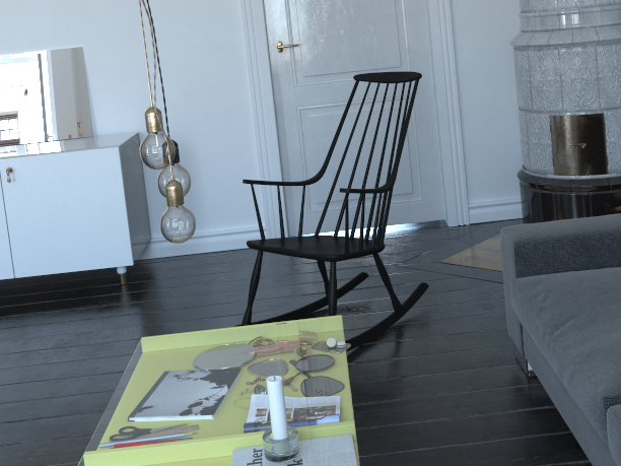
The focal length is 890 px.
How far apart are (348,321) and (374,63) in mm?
1769

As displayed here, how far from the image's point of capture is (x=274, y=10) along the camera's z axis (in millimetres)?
4942

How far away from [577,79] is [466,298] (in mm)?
1271

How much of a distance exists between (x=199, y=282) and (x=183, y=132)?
0.92m

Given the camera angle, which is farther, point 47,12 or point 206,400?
point 206,400

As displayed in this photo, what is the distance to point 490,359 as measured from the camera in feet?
10.9

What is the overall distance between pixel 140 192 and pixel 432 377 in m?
6.73

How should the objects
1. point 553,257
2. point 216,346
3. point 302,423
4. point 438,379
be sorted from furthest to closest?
point 302,423 → point 216,346 → point 438,379 → point 553,257

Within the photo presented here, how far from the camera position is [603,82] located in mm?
4307

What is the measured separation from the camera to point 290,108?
5.08 meters

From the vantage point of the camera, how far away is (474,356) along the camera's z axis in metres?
3.36

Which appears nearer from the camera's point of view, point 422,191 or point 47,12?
point 47,12

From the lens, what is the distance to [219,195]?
16.9 ft

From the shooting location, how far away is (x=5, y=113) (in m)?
4.99

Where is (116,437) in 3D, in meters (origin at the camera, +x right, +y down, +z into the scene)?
(-1.80, 1.86, 8.78)

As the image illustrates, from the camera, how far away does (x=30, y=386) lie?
3585 millimetres

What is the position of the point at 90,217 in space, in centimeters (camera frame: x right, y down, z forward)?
(-111, -8, 460)

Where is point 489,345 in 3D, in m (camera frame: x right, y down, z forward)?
(0.67, 0.42, 3.44)

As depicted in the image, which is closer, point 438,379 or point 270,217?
point 438,379

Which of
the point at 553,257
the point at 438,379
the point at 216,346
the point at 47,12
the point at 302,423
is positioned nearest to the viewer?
the point at 553,257

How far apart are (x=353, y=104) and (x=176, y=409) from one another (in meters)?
5.03

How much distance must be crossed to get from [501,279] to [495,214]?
107 cm

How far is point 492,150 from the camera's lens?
509cm
